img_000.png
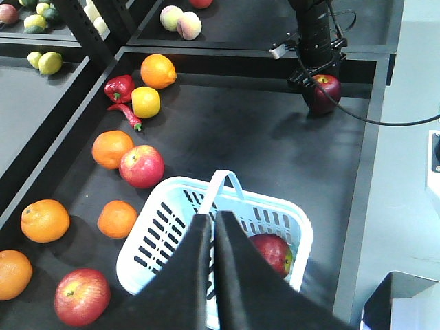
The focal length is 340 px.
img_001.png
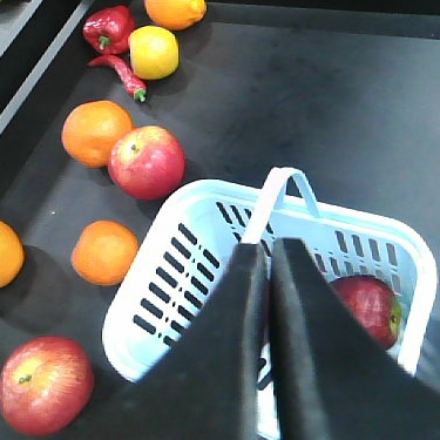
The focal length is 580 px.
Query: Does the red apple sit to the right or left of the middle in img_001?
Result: Left
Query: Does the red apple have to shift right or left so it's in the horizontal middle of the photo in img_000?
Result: Right
